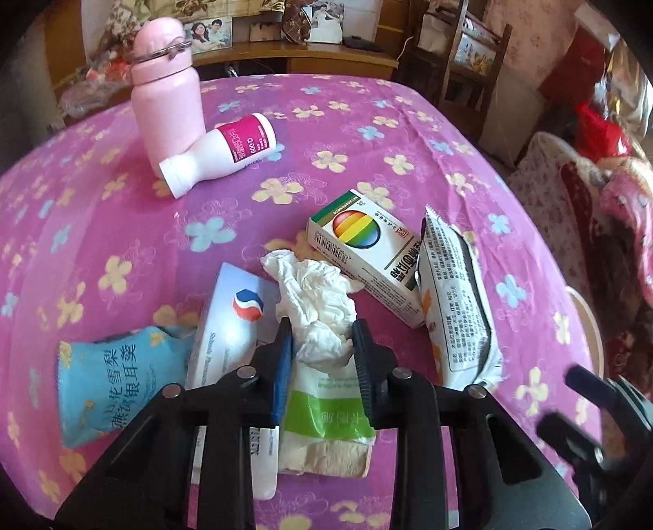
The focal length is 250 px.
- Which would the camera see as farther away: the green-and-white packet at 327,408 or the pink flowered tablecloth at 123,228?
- the pink flowered tablecloth
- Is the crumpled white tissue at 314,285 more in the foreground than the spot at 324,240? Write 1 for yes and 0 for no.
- 1
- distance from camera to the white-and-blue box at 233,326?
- around 11.7 cm
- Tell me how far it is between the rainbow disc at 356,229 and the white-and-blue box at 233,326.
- around 10.2 cm
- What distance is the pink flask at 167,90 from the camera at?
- around 14.1 cm
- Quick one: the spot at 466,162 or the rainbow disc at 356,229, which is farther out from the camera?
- the spot at 466,162
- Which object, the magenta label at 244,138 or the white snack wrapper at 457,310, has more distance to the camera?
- the magenta label
